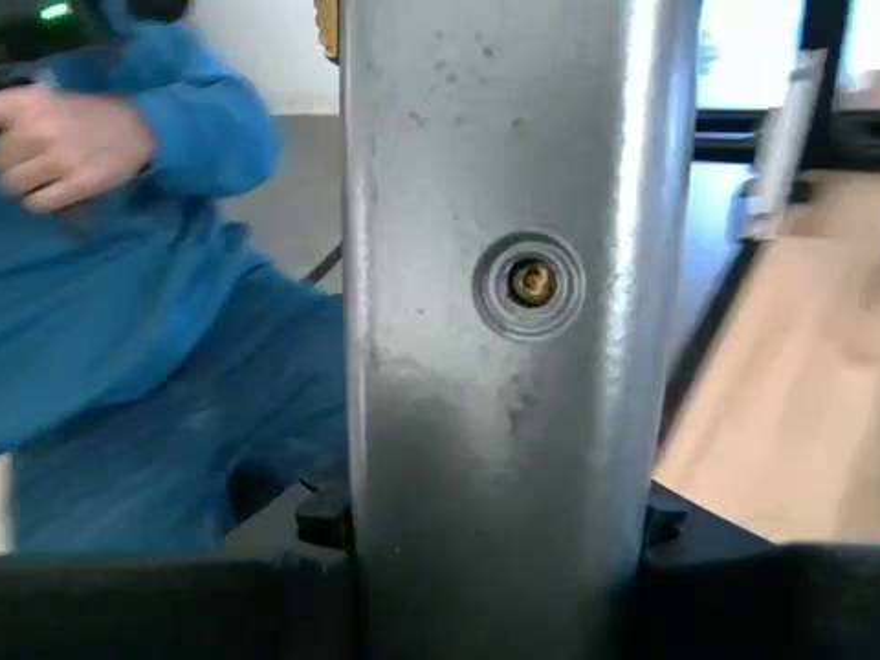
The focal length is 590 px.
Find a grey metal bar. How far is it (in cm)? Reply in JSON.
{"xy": [521, 99], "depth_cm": 4.5}
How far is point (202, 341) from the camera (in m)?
0.639
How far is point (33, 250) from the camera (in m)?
0.563
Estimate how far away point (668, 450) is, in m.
0.386
